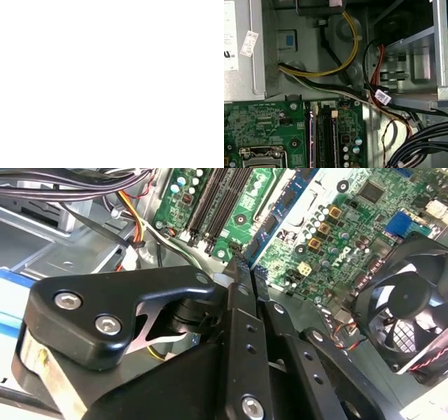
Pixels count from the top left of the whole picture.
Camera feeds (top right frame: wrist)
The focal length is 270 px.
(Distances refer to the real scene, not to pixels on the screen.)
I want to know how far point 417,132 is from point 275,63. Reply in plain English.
149 millimetres or so.

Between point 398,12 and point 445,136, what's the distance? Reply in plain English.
Close to 118 millimetres.

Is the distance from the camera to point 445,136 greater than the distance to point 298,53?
No.

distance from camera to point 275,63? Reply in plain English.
It's about 257 millimetres away.

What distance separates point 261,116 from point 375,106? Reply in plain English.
Just about 126 millimetres.

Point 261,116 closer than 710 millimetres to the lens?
Yes.

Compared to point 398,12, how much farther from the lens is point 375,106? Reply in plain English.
by 40 millimetres

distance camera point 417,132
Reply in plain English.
That's 258 millimetres.

